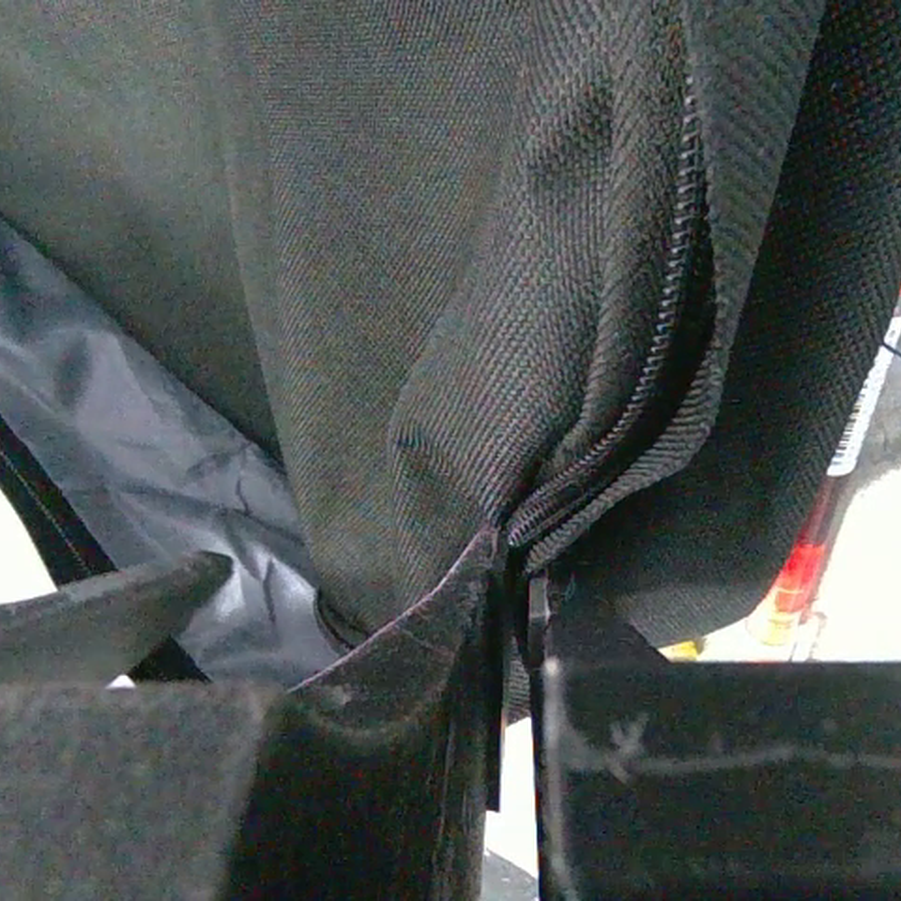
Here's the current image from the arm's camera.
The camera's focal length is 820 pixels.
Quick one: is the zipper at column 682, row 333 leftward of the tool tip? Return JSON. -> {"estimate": false}
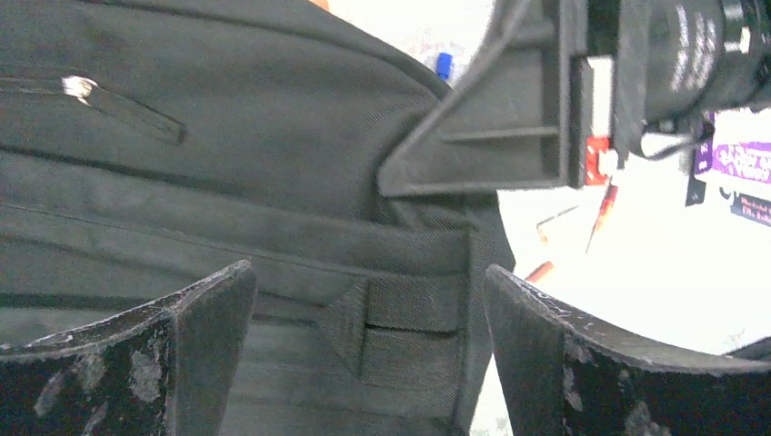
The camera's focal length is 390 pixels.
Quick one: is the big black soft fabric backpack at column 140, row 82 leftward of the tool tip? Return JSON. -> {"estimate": true}
